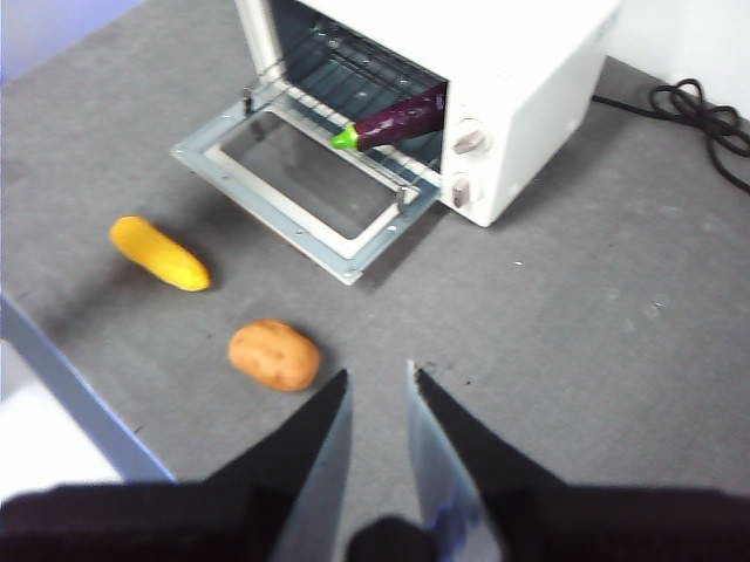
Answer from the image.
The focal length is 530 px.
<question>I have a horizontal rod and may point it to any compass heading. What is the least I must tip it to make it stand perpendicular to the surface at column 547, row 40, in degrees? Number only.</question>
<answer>88</answer>
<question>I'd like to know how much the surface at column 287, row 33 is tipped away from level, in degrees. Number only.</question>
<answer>86</answer>
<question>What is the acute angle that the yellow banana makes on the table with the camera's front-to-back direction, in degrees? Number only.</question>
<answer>48</answer>
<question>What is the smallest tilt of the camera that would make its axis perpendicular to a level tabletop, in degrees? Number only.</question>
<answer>28</answer>
